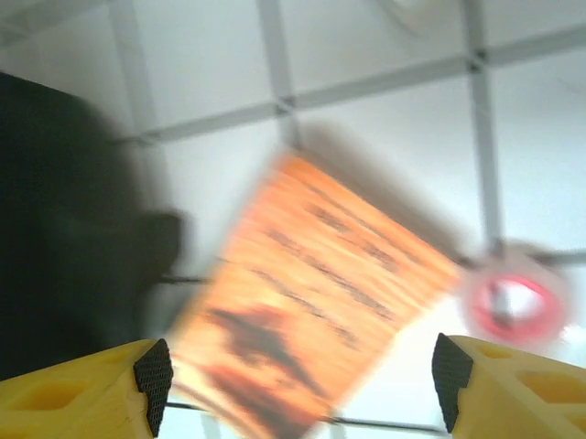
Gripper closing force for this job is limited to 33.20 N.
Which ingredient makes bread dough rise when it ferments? Yeast
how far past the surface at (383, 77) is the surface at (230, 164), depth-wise 38 mm
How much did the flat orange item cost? I can't tell its price from the photo.
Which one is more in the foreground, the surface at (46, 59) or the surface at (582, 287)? The surface at (582, 287)
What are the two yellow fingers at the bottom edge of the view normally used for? They are normally used for gripping and picking up objects.
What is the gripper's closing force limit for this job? 33.20 N
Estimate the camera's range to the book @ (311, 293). 197 mm
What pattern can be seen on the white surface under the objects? It has a grid of grey lines, like the gaps between tiles.
